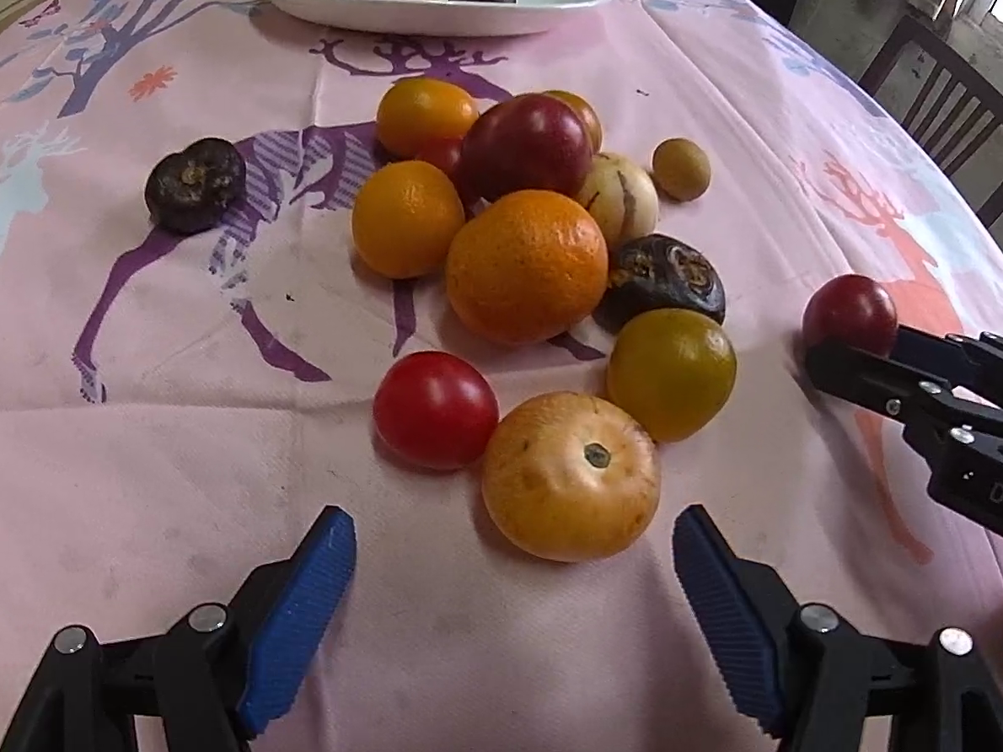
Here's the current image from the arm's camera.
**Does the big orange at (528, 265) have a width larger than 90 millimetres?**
Nope.

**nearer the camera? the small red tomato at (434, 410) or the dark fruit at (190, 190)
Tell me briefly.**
Closer: the small red tomato

